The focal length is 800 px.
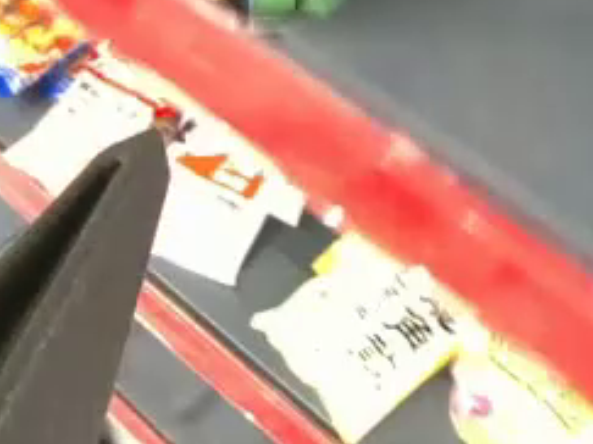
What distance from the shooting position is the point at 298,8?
0.296m

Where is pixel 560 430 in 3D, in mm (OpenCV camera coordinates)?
(174, 137, 512)

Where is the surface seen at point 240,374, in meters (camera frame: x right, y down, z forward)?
(-0.043, 0.126, 0.681)

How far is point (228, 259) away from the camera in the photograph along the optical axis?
71.0 centimetres

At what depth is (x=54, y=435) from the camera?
8.9 cm

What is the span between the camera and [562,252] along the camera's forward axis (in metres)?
0.243

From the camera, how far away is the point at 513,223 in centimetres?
25.1

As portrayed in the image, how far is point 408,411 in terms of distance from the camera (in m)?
0.641

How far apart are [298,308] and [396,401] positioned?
11.0 centimetres

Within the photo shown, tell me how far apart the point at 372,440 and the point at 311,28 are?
418mm

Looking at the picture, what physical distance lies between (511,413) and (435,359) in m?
0.104

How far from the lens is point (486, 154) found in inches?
10.22

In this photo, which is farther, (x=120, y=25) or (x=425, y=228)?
(x=120, y=25)

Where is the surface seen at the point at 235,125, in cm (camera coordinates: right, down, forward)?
(-2.2, -3.8, 31.9)

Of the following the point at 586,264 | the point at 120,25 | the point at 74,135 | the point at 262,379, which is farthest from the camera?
the point at 74,135

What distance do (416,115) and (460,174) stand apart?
0.088ft

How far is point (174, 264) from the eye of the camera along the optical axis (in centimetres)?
72.2

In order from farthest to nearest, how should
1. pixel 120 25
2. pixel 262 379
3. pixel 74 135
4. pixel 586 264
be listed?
pixel 74 135 → pixel 262 379 → pixel 120 25 → pixel 586 264

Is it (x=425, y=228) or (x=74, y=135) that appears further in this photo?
(x=74, y=135)

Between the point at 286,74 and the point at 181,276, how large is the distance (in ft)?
1.467

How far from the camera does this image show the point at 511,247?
252 mm

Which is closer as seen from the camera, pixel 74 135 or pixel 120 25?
pixel 120 25

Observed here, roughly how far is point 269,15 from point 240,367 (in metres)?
0.432
